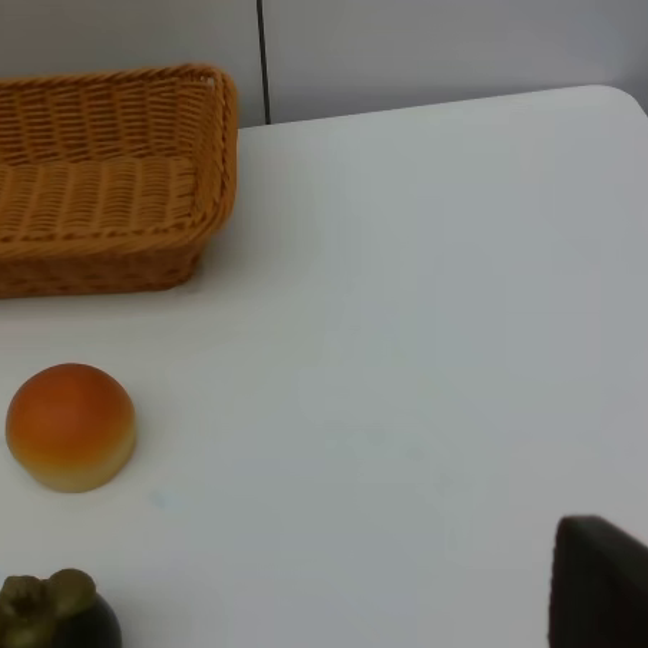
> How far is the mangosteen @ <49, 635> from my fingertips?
250 mm
